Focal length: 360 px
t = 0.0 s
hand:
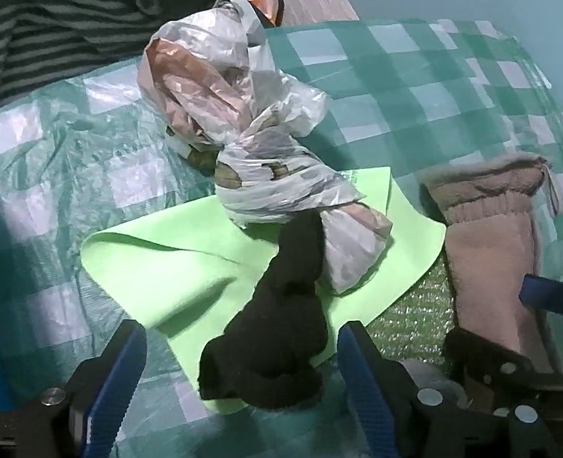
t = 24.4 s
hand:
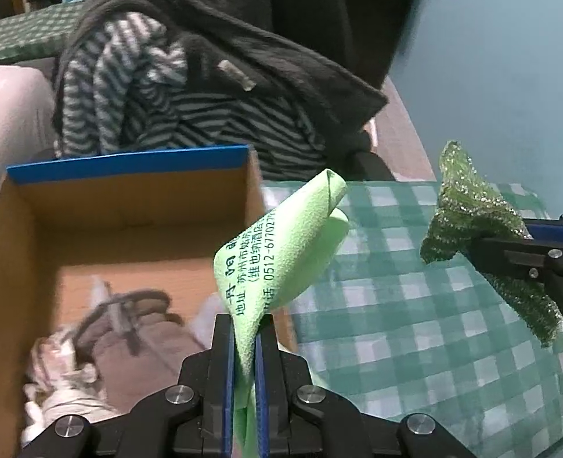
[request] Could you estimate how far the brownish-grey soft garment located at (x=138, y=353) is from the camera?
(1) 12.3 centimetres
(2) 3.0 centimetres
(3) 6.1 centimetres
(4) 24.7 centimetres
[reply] 4
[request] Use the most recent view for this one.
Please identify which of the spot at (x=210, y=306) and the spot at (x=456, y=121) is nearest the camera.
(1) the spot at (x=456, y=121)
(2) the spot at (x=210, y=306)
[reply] 2
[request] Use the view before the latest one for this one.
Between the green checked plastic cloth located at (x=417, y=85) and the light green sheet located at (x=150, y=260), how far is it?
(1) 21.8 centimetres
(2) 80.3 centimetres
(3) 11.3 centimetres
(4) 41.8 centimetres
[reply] 1
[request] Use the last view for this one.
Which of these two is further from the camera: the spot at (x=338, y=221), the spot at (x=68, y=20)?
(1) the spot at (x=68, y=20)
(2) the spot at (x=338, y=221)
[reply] 1
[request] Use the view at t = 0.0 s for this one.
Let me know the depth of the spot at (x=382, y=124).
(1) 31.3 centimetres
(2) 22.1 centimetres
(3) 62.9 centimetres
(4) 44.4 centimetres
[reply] 2
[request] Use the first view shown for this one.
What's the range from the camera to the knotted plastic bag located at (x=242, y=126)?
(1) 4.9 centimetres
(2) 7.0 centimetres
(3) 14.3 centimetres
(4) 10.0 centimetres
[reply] 3
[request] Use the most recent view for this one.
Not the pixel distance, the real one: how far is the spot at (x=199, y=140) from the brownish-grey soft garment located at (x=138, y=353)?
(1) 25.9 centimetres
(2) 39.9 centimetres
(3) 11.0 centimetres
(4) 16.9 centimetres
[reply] 2
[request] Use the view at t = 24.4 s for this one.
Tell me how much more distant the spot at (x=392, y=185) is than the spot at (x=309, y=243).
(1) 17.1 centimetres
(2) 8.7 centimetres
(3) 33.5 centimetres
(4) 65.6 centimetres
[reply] 3
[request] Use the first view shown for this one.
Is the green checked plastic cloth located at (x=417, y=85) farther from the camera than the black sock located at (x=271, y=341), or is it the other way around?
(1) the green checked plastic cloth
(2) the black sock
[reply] 1
